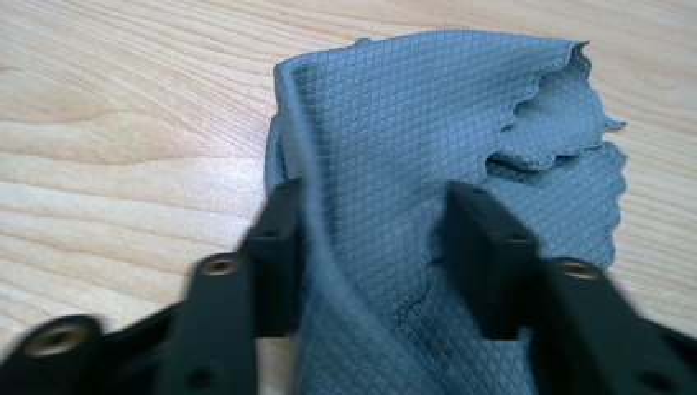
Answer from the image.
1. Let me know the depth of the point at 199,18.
approx. 15.7 cm
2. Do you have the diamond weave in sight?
yes
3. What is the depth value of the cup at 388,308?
I'd need a view that shows the cup, and this one doesn't.
